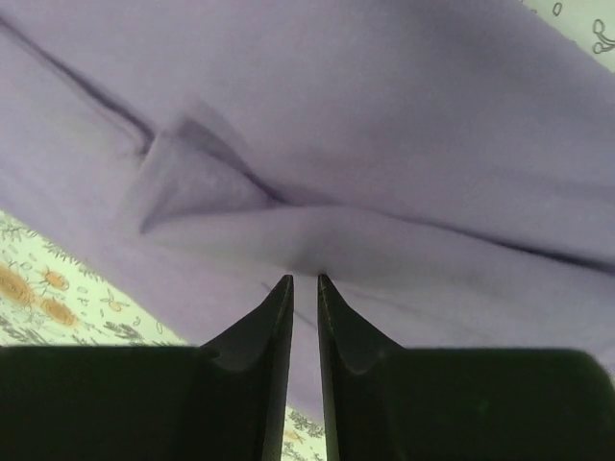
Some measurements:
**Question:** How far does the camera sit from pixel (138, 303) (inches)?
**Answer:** 9.5 inches

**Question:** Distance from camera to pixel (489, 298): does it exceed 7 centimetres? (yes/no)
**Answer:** yes

